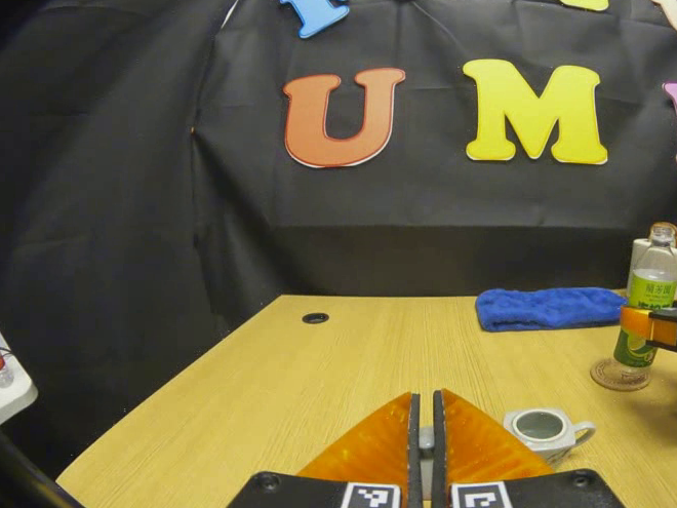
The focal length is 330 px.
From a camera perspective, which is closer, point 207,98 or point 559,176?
point 559,176

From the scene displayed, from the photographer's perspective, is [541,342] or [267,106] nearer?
[541,342]

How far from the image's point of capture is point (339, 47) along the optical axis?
69.2 cm

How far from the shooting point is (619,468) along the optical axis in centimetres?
13.8

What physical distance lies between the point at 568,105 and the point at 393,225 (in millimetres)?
515

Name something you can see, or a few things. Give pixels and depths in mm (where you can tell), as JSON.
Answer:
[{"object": "coaster", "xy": [619, 375], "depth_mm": 263}, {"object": "teapot lid", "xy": [425, 441]}, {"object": "small white teapot", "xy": [547, 430], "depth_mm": 181}, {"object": "wooden table", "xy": [301, 389], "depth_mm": 373}]

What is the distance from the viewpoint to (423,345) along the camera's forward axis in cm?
46.6

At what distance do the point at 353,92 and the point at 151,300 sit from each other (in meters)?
0.722

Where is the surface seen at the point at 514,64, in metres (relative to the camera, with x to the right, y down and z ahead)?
(0.367, -0.511, 0.558)

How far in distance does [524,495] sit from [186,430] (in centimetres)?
35.1

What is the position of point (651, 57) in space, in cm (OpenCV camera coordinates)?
(75.0, -62.2, 39.4)

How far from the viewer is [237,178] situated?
2.533 ft

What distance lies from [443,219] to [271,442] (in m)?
0.561

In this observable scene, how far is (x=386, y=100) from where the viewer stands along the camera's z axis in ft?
2.216

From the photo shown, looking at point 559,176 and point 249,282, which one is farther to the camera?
point 249,282

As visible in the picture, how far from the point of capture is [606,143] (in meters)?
0.504

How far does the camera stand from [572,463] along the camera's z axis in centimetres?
17.0

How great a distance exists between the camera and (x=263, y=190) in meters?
0.765
